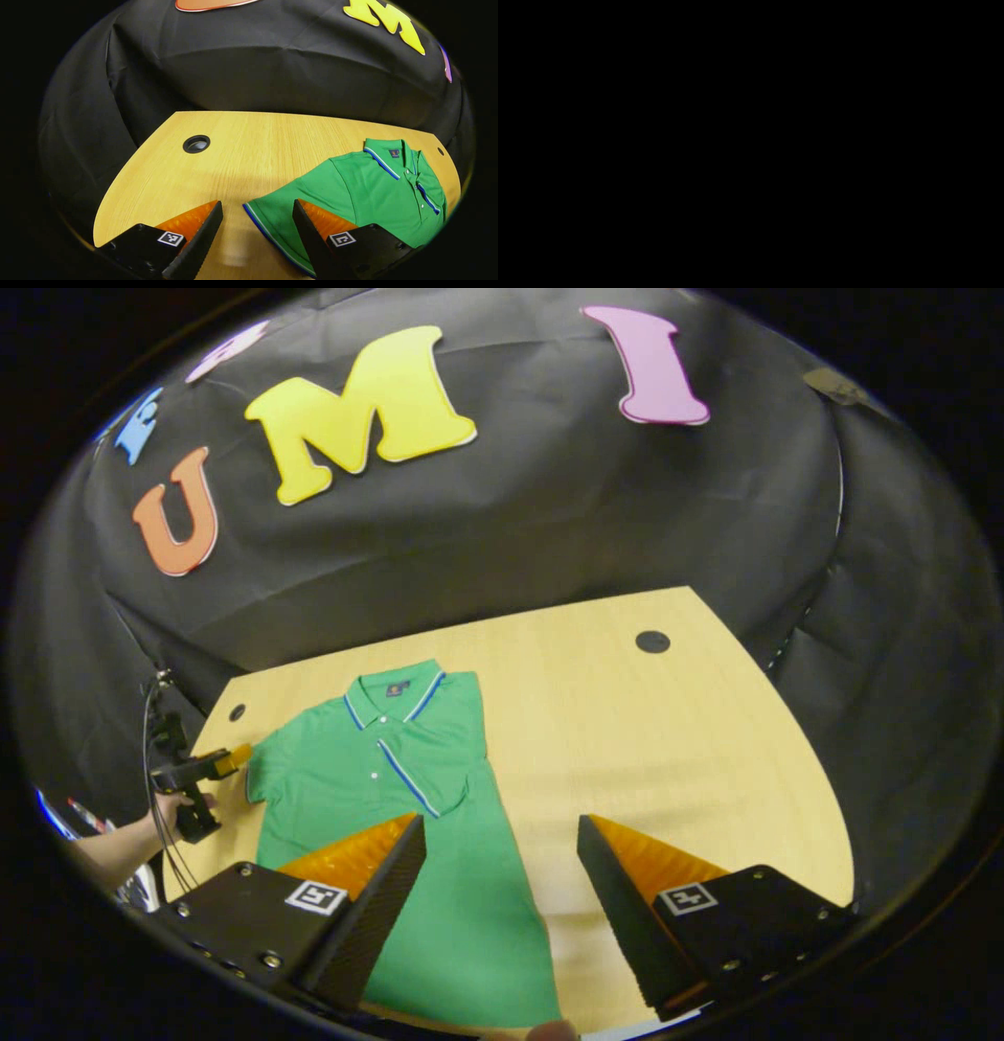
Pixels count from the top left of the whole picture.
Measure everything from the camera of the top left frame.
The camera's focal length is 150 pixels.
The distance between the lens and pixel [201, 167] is 21.6 cm.
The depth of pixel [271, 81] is 32.0 cm.
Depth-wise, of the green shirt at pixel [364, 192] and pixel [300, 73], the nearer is the green shirt at pixel [364, 192].
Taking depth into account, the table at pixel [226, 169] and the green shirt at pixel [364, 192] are 21.1 cm apart.
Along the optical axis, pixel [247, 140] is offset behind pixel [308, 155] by 4.2 cm.
